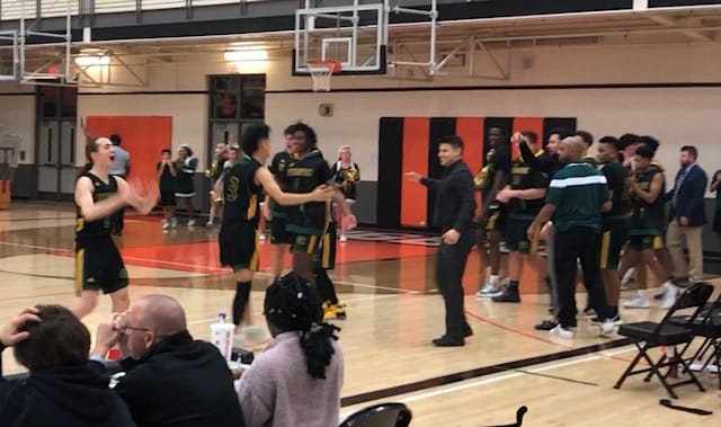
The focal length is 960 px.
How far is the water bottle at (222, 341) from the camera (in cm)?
405.5
